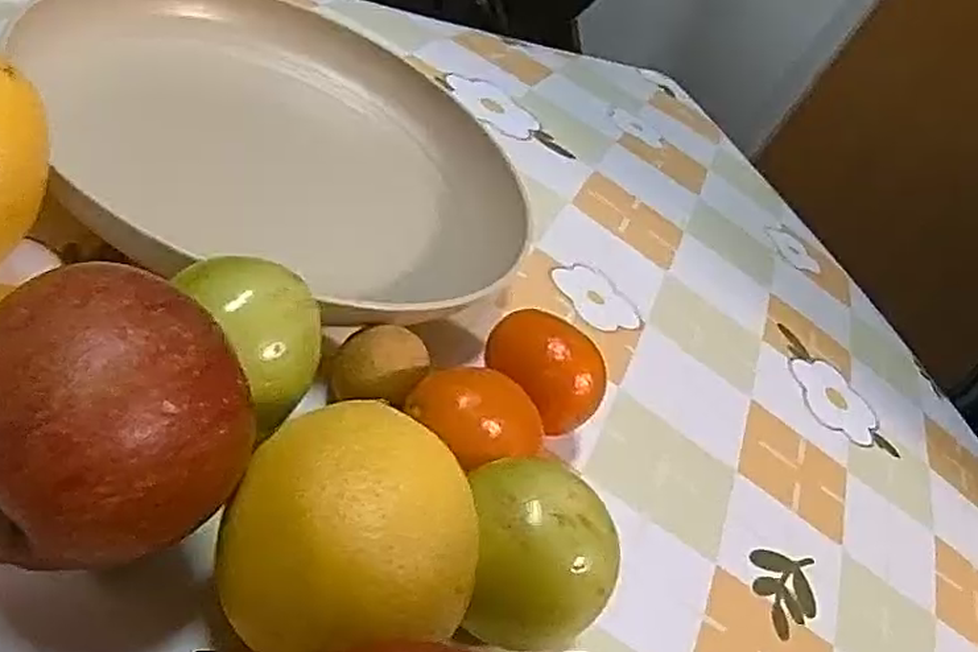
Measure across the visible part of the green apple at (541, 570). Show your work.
Physical size ~ 4.7 cm
Edge pixels: (538, 651), (547, 456)
Size in pixels = sqrt((547 - 538)**2 + (651 - 456)**2) = 195 px
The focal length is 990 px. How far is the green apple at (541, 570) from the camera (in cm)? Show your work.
Distance = focal length * physical size / size in pixels = 990 * 4.7 / 195 = 23.9 cm
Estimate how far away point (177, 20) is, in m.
0.36
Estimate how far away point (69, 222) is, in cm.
28.2
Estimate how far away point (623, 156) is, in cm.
50.7
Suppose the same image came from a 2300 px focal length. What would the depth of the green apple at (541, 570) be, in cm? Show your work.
Distance = focal length * physical size / size in pixels = 2300 * 4.7 / 195 = 55.4 cm
